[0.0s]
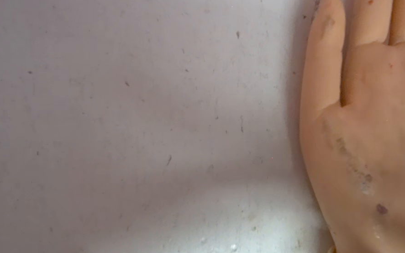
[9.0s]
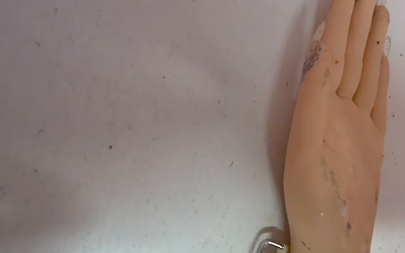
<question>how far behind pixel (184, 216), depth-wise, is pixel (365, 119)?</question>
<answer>36 millimetres.</answer>
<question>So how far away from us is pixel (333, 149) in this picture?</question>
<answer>163 millimetres.</answer>
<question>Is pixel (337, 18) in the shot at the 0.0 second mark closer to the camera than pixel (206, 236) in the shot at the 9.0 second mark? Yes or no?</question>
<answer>Yes.</answer>
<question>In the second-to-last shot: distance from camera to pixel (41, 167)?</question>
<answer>117 millimetres.</answer>
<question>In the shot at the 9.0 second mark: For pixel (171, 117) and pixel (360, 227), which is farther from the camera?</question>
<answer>Pixel (360, 227).</answer>
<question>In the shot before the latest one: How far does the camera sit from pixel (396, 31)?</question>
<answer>131 millimetres.</answer>
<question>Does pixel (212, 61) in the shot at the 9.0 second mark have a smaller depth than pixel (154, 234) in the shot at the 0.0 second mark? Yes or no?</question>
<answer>No.</answer>
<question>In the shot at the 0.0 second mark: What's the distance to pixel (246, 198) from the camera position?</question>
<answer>136 millimetres.</answer>
